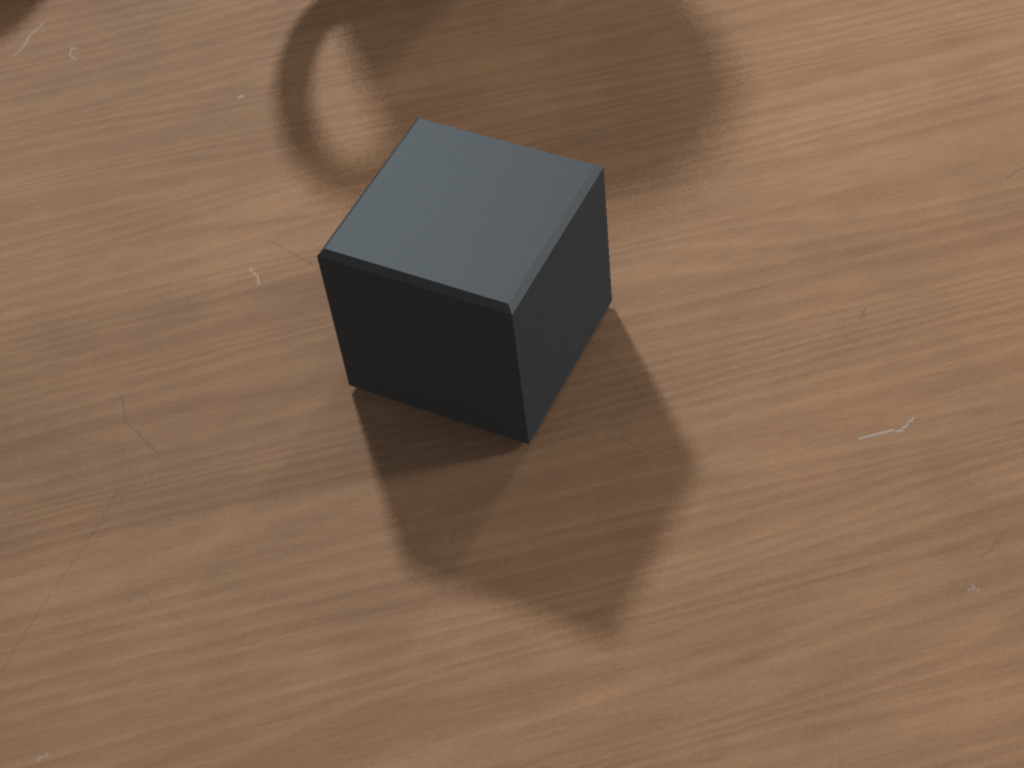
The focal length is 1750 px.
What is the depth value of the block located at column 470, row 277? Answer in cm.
37.5
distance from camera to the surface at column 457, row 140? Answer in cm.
40.3
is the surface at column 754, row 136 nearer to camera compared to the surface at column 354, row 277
Nope.
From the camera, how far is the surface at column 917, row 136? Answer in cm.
45.9
